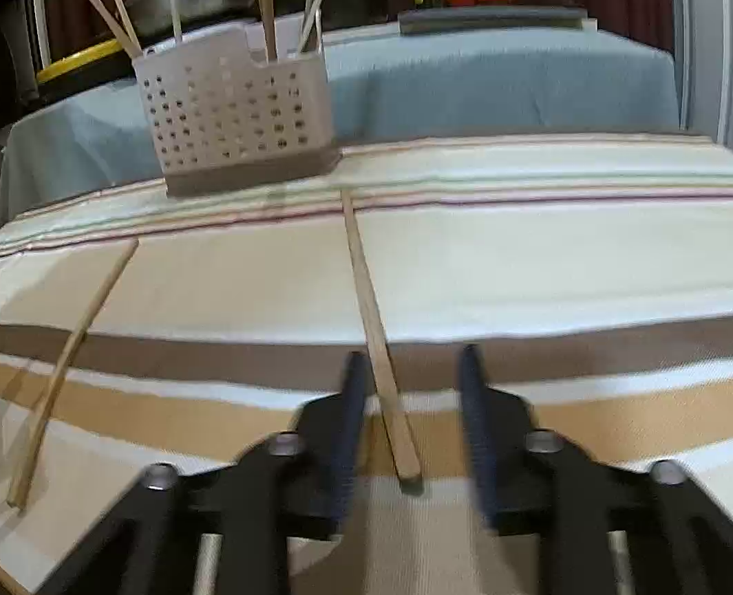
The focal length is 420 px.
Euclidean distance the striped cloth seen at column 615, row 242 to the spot at pixel column 396, row 204 ... 14 centimetres
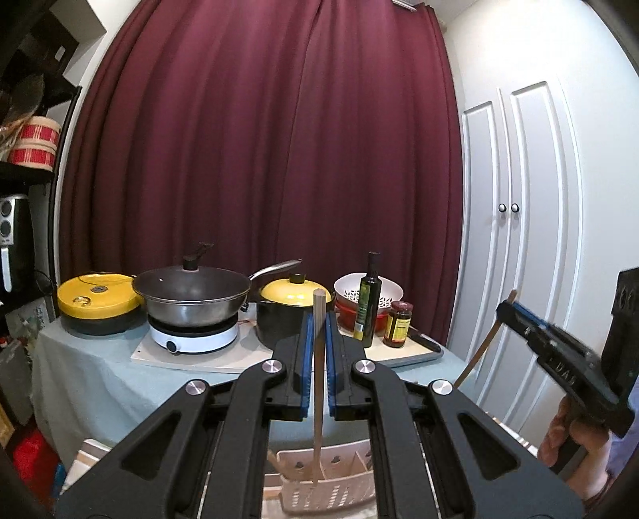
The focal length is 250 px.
Euclidean distance the spot at pixel column 194, row 296 to the yellow lid seen at column 291, row 291 ... 24 centimetres
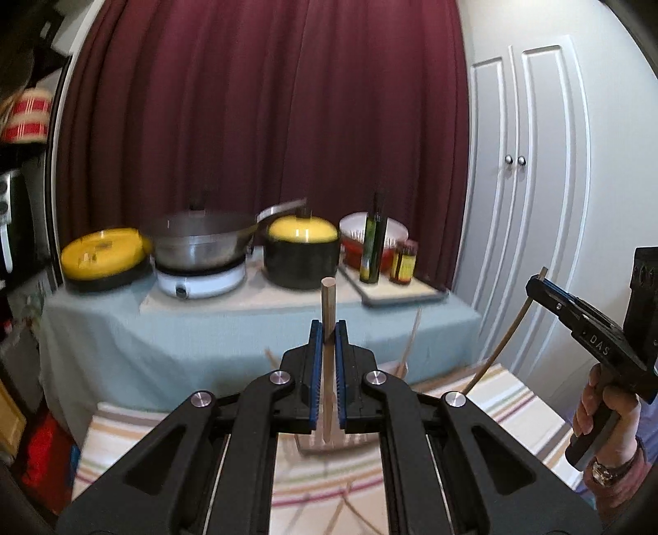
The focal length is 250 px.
Euclidean distance the striped tablecloth seen at column 514, row 403 to the spot at pixel column 498, row 384 ... 8 centimetres
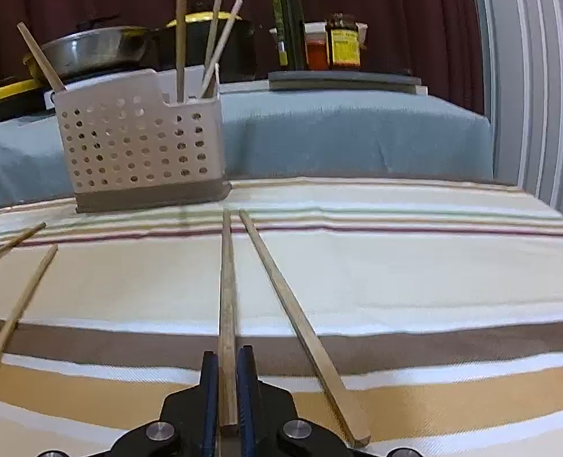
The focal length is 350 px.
Euclidean distance the dark bottle seen at column 289, row 23 to the spot at pixel column 440, row 266 ... 59 centimetres
